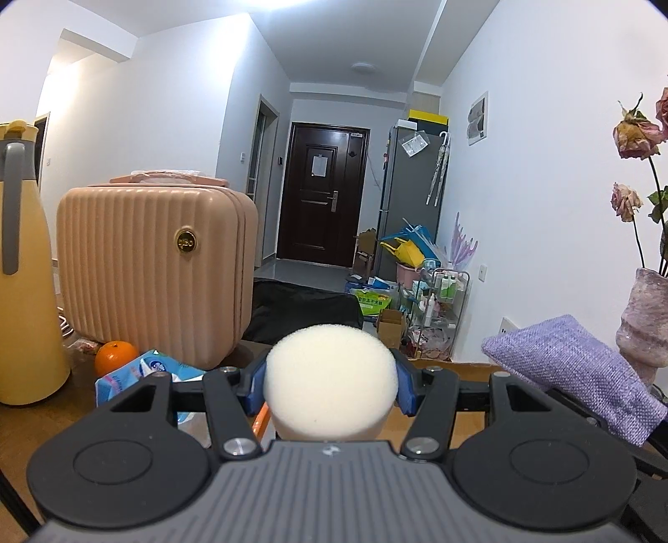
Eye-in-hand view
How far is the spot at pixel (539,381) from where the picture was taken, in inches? 6.1
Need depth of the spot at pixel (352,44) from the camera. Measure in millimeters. 2610
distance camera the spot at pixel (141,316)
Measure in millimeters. 343
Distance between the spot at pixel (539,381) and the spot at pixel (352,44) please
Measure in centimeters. 352.7
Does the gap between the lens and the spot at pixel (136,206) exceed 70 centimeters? No
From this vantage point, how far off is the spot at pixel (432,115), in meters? 2.680
